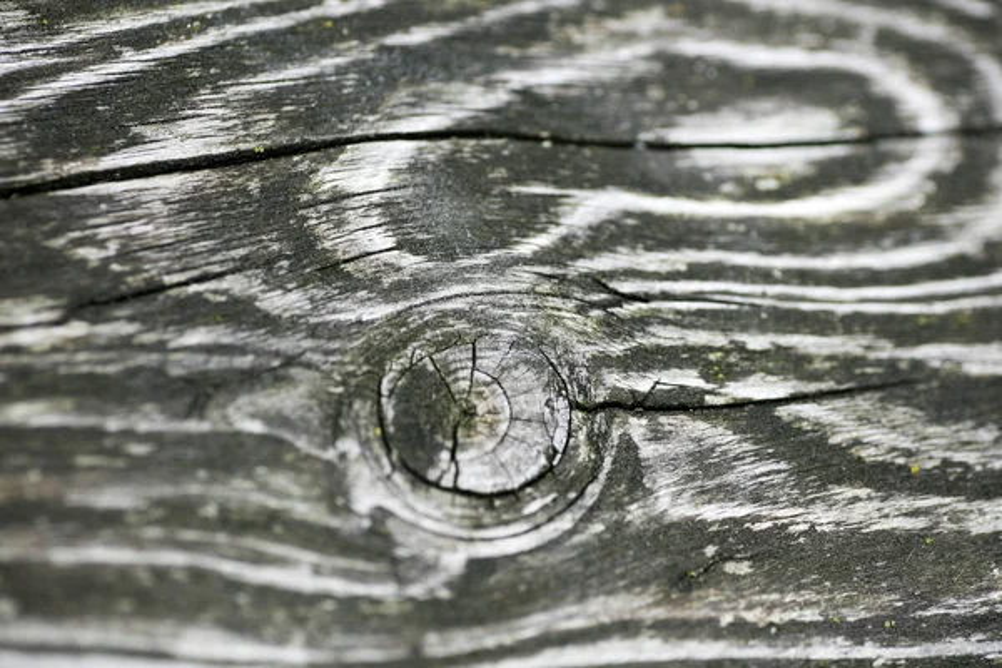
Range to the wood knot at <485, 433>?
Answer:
119 mm
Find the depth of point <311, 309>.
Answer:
119 mm
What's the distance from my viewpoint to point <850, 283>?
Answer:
138 mm
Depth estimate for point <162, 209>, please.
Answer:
121 mm
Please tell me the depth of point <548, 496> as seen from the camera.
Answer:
118 mm
